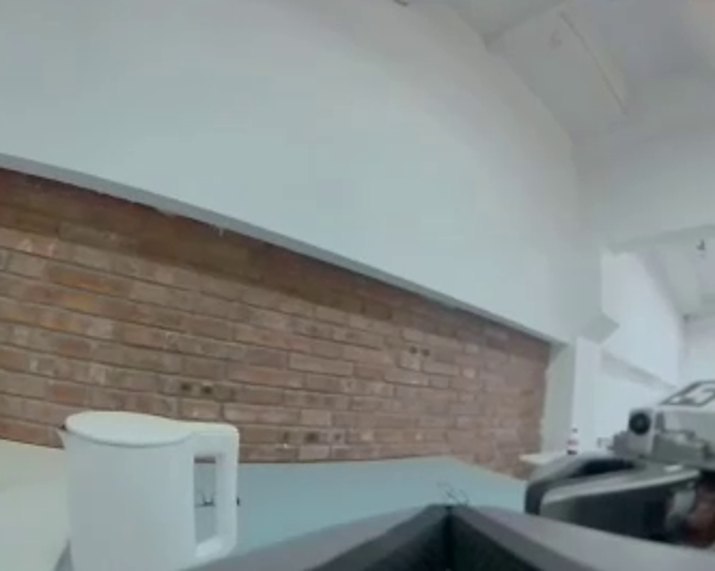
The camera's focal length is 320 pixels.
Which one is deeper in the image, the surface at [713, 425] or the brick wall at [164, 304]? the brick wall at [164, 304]
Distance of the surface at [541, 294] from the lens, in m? 1.56 m
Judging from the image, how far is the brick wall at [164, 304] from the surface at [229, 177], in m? 0.38 m
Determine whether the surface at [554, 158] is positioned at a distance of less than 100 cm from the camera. nope
